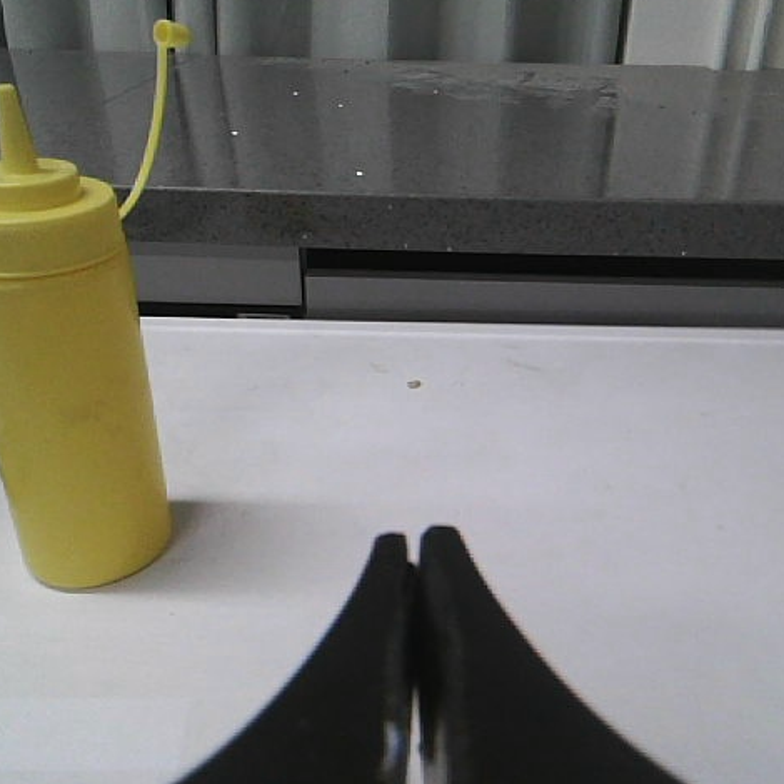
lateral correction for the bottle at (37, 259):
Left.
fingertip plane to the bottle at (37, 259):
7.1 in.
